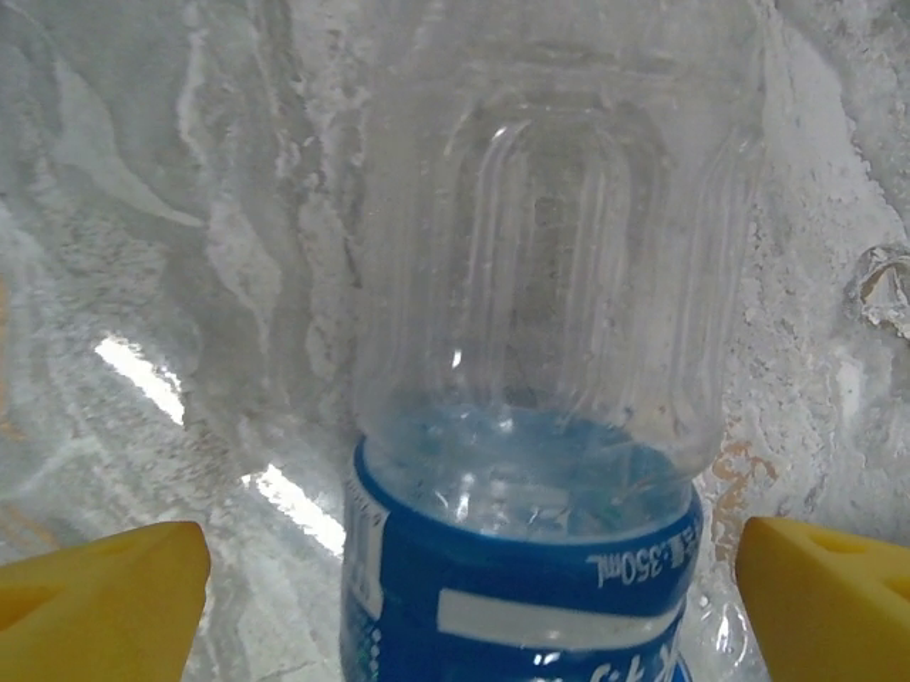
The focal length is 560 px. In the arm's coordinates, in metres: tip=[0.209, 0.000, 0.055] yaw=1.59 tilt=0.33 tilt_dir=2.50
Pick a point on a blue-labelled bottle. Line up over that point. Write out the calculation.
Blue-labelled bottle: at (563, 149)
Where the gripper would land: (432, 453)
Offset right in the image ≈ 0.030 m
Offset up in the image ≈ 0.070 m
Image right, in the arm's axes = (cos(yaw), sin(yaw)) = (cos(1.59), sin(1.59)) = (-0.019, 1.000)
Image up, in the arm's axes = (-sin(yaw), cos(yaw)) = (-1.000, -0.019)
Move = offset right * image right + offset up * image up = 0.030 * (-0.019, 1.000) + 0.070 * (-1.000, -0.019) = (-0.071, 0.029) m
Target = tip + move = (0.209, 0.000) + (-0.071, 0.029) = (0.138, 0.029) m
Length of the move = sqrt((-0.071)^2 + 0.029^2) = 0.077 m
Already lined up (within 0.02 m)? 0.077 >= 0.02, so no
